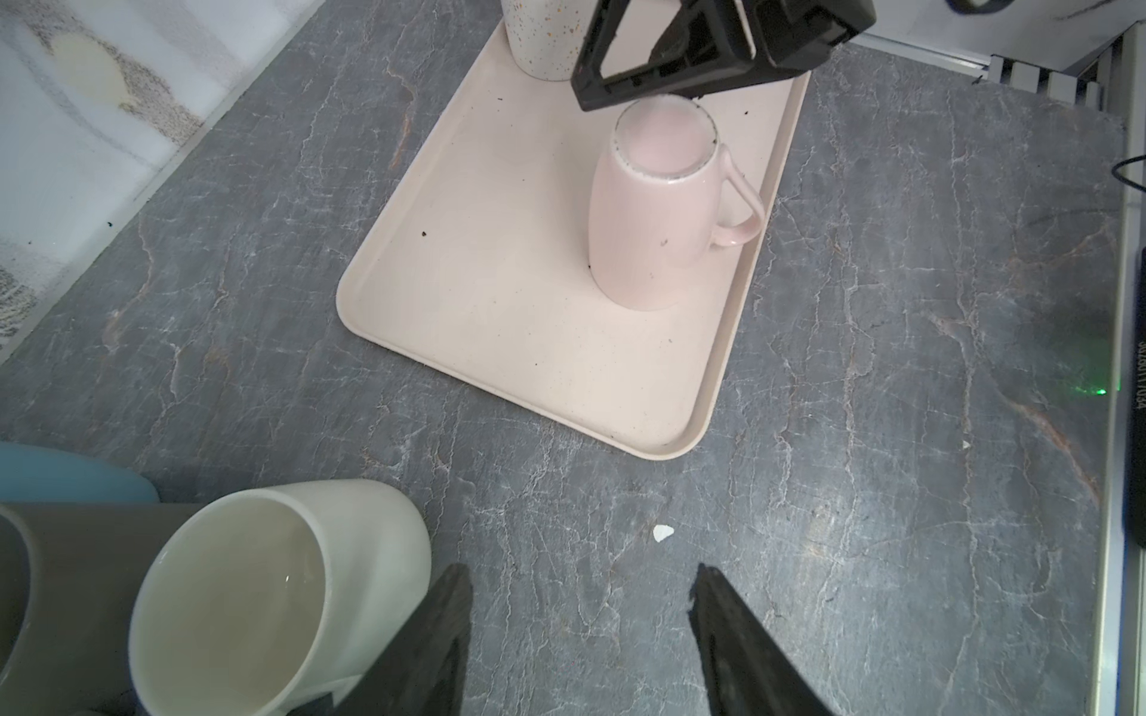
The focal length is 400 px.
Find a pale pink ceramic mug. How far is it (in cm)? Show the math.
Location: (651, 222)
Endpoints: (588, 253), (724, 145)
Span in the image = √((724 − 588)² + (253 − 145)²) = 174 px
Real span ≈ 9.5 cm
Distance = focal length × real span / span in the image = 400 × 9.5 / 174 = 21.8 cm
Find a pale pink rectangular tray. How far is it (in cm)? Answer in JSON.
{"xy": [496, 297], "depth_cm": 28.8}
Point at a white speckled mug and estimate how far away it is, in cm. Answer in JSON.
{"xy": [539, 37], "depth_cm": 31.7}
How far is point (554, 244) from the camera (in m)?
0.299
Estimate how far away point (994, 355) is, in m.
0.264
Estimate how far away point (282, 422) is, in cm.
27.0
